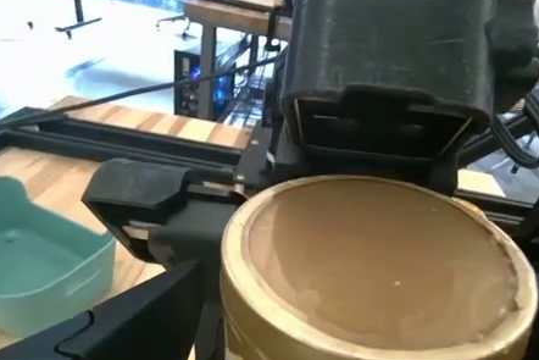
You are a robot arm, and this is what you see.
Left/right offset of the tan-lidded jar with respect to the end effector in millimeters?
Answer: right: 3 millimetres
